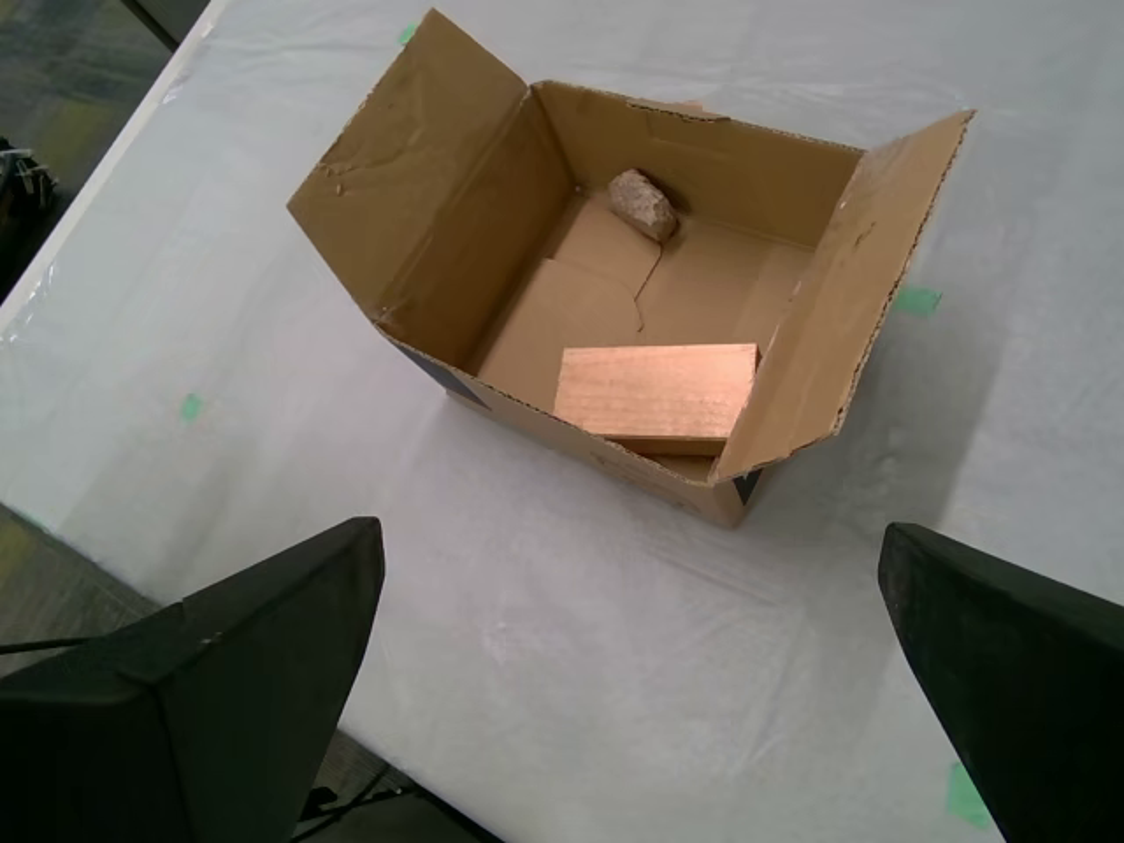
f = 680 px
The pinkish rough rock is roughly 3.2 centimeters across.
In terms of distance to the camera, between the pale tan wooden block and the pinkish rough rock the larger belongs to the pinkish rough rock.
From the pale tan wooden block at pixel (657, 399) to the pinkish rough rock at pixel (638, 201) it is 16.0 centimeters.
